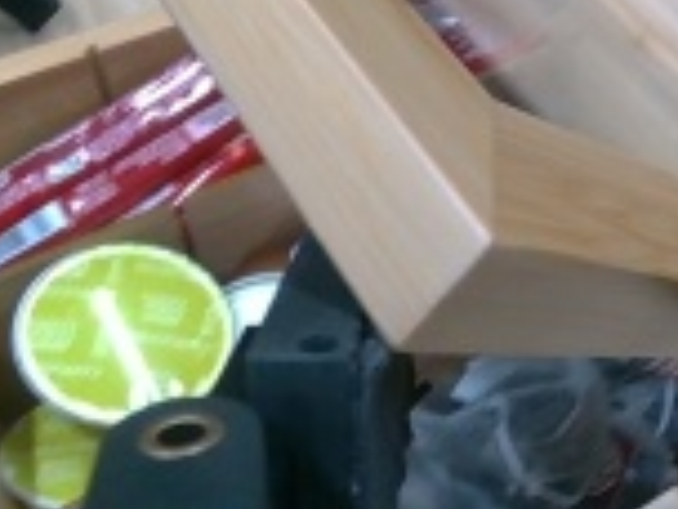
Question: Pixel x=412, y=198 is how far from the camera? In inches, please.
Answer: I'd say 3.0 in.

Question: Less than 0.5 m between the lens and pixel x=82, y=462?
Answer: yes

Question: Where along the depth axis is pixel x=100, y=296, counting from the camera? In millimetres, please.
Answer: Maybe 264 mm.

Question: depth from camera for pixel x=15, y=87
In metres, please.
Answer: About 0.311 m from the camera.

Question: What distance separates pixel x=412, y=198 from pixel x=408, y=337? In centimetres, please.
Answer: It comes to 1.1 cm.

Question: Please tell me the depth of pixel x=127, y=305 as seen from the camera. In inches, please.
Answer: Its depth is about 10.4 in.

